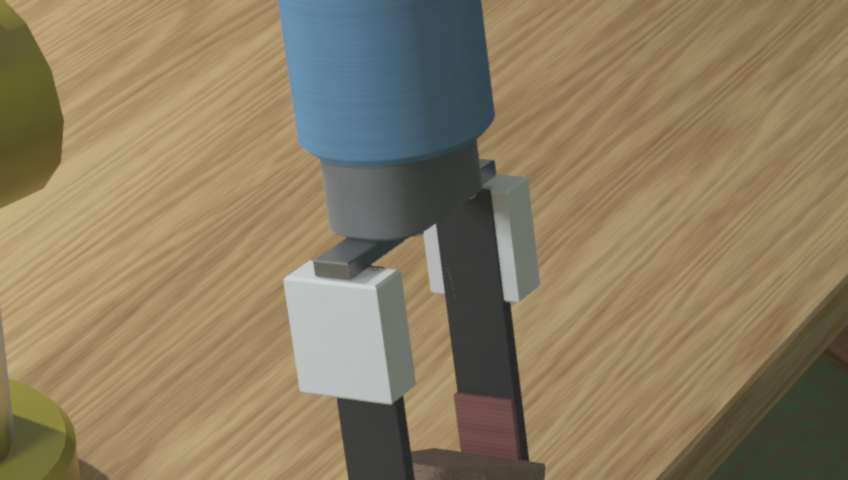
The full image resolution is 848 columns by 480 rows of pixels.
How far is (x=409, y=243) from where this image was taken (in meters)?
1.474

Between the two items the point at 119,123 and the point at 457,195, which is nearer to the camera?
the point at 457,195

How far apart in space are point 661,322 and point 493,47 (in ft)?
1.011

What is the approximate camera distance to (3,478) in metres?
1.240

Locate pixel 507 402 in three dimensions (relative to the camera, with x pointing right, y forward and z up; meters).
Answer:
(0.029, 1.028, -0.057)

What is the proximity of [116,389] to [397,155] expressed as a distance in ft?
1.497

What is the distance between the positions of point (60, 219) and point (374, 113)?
0.596 metres

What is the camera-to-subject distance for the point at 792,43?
1.659 m

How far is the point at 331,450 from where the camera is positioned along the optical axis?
1.315m

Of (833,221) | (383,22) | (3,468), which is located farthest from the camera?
(833,221)

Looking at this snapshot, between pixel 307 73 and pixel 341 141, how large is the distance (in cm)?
2.4

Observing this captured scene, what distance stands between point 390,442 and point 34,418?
35.0 cm

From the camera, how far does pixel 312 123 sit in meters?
0.946

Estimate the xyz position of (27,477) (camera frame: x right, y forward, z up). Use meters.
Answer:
(-0.167, 1.240, -0.100)

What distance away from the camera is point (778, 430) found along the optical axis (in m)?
2.504

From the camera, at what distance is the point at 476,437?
1.041 metres

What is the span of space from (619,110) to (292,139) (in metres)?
0.178

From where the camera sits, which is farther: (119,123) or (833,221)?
(119,123)

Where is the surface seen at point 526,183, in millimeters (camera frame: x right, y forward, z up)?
(35, 1010, 19)

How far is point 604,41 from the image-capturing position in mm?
1667

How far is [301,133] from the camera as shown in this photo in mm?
956

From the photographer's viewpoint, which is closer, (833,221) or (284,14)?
(284,14)

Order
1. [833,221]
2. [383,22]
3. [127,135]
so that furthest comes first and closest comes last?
1. [127,135]
2. [833,221]
3. [383,22]
